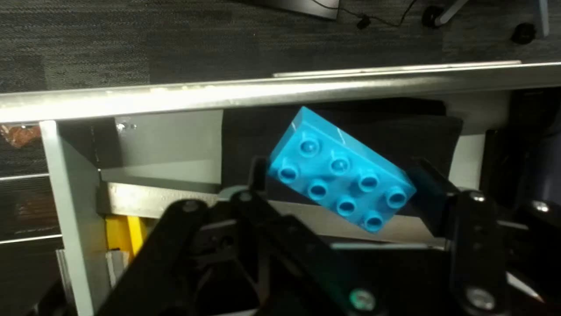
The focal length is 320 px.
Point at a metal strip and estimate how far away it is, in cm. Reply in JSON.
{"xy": [69, 104], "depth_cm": 19.6}
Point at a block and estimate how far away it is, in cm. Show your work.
Pixel: (328, 167)
Edges: (322, 205), (361, 143)
Apparent size = √((361 - 322)² + (205 - 143)²) = 73 px
Actual size ≈ 3.5 cm
Depth = focal length · actual size / apparent size = 320 · 3.5 / 73 = 15.3 cm
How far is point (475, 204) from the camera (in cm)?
11.6
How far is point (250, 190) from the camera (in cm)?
12.3
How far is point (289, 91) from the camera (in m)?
0.223
